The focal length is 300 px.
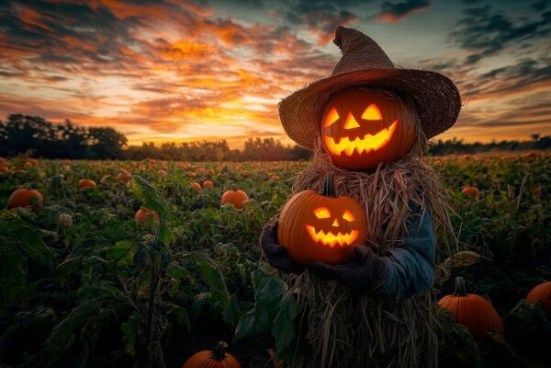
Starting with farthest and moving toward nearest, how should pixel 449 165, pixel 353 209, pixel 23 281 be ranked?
pixel 449 165 → pixel 353 209 → pixel 23 281

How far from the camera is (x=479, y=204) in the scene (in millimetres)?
5625

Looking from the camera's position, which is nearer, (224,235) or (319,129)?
(319,129)

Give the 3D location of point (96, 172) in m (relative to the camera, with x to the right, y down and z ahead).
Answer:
(-5.59, -0.36, 9.53)

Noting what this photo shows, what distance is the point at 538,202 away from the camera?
17.9 ft

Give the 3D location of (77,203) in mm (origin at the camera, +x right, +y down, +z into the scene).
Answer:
(-3585, 358, 5520)

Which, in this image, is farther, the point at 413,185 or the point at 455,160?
the point at 455,160

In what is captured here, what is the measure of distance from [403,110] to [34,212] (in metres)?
4.63

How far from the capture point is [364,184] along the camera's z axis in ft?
7.24

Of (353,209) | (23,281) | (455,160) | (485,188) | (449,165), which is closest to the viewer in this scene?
(23,281)

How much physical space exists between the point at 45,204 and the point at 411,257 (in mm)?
5624

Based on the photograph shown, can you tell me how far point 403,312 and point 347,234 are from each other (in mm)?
634

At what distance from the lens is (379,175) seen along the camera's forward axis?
2.19 m

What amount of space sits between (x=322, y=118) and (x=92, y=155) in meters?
37.8

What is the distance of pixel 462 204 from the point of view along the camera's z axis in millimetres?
5477

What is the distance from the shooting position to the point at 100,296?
5.67 feet

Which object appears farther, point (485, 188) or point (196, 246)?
point (485, 188)

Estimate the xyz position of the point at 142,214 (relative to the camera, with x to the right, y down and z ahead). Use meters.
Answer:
(-1.98, 0.46, 4.55)

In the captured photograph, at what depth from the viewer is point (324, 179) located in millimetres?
2238

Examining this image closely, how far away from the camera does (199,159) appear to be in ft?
122

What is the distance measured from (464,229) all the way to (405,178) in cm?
280

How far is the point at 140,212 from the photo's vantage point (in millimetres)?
4652

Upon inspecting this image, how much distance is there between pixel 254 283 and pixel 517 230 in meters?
4.14
